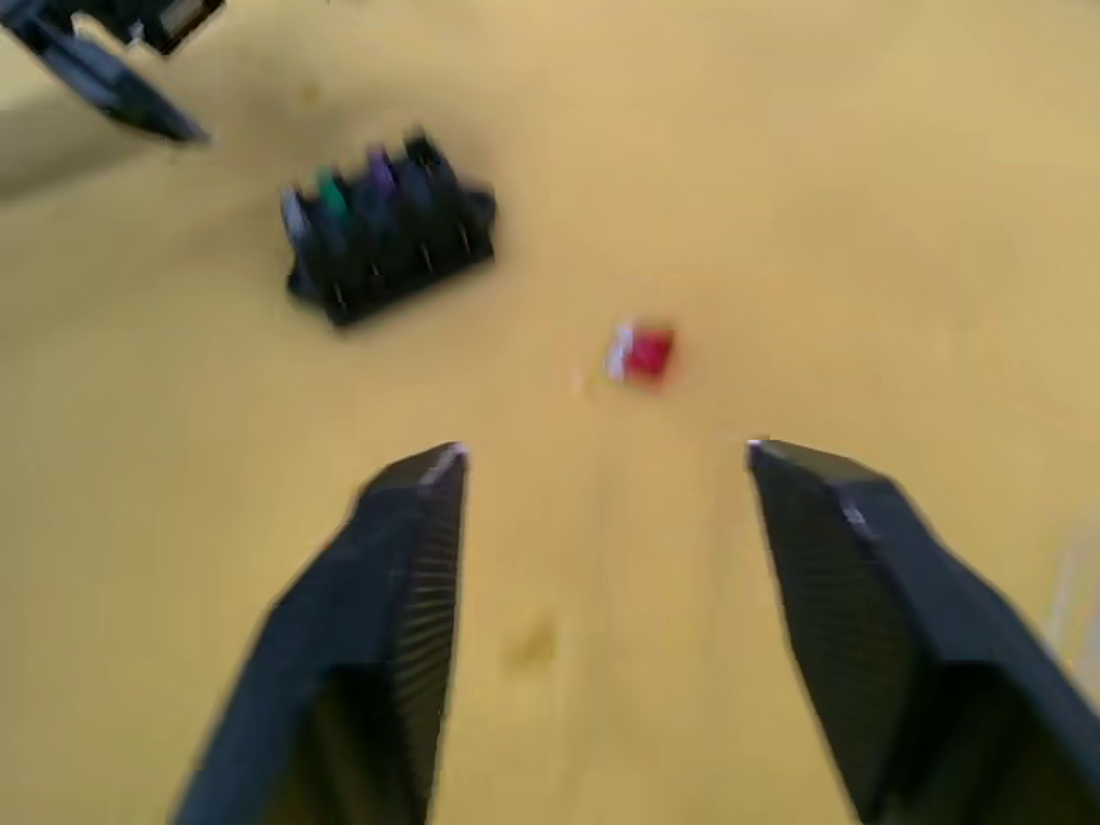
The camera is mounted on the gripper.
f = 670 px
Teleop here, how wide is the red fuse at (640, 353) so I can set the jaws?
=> 19 millimeters.
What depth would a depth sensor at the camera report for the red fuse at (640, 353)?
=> 210 millimeters.
